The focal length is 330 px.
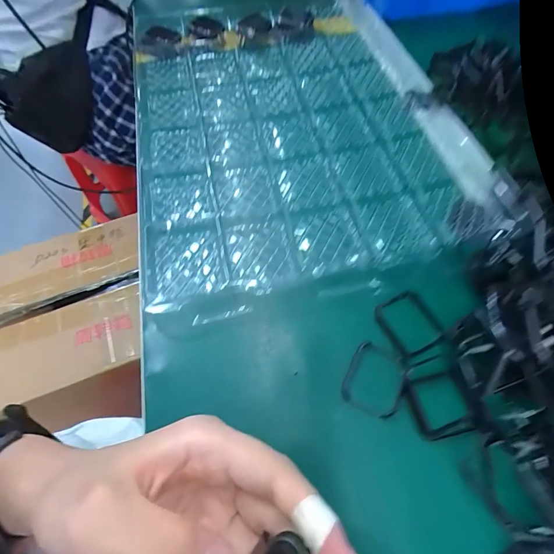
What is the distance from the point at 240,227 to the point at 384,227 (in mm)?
123

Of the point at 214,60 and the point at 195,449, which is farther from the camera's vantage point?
the point at 214,60

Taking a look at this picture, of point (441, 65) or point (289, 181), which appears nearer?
point (289, 181)

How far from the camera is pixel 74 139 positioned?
2.374 ft

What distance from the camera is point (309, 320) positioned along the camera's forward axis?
0.245m

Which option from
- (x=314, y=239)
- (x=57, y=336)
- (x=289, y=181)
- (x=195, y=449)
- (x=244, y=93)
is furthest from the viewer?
(x=57, y=336)

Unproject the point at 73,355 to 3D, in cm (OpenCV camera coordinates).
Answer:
(-35.2, 13.5, 57.6)

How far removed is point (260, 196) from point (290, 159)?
5.6cm

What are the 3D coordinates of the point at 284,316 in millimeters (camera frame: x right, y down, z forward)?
(6, 29, 244)

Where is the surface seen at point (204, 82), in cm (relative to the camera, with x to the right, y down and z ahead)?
(-8.4, -22.6, 38.8)

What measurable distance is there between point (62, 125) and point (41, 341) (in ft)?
1.489

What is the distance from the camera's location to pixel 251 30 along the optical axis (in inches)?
16.40

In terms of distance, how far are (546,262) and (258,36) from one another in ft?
1.333

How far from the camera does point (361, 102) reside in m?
0.367

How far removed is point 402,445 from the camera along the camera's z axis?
21.4 cm

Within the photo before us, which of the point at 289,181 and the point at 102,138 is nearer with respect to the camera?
the point at 289,181

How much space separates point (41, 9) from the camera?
56.4 centimetres

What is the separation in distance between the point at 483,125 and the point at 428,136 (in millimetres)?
72

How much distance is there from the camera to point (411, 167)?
0.320m

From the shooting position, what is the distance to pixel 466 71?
14.23 inches

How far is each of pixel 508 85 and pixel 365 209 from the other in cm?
22.8

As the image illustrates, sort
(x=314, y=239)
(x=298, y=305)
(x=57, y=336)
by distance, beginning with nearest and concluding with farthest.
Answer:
(x=298, y=305) → (x=314, y=239) → (x=57, y=336)

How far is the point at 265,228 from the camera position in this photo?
0.953 feet
